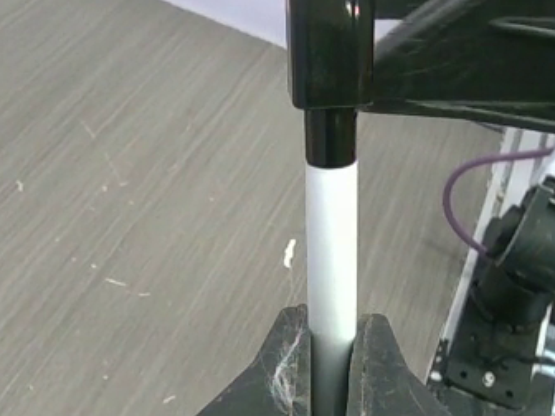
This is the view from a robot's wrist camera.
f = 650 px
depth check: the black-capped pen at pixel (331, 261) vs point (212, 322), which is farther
Point (212, 322)
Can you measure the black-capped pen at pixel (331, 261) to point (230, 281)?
44.6 cm
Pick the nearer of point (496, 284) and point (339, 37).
Point (339, 37)
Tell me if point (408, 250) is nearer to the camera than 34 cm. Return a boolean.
False
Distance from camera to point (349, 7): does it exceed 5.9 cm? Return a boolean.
True
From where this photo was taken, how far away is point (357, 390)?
9.7 cm
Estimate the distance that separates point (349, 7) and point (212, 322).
45.2 cm
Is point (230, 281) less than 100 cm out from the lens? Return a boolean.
True
